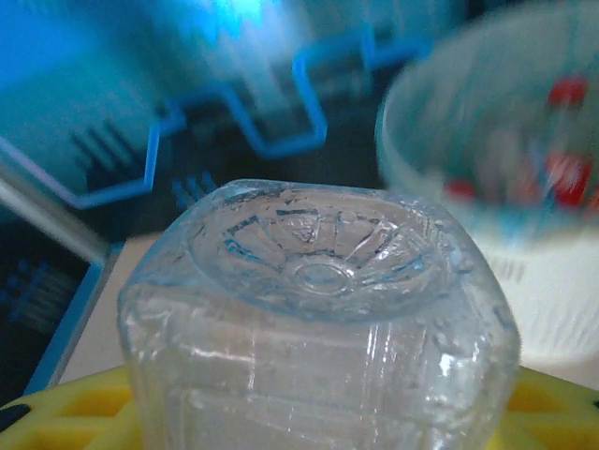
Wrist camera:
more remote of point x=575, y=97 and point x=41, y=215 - Point x=41, y=215
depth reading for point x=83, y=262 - 91.4 cm
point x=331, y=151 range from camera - 62.6 cm
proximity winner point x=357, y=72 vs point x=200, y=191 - Point x=357, y=72
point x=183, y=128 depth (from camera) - 62.4 cm
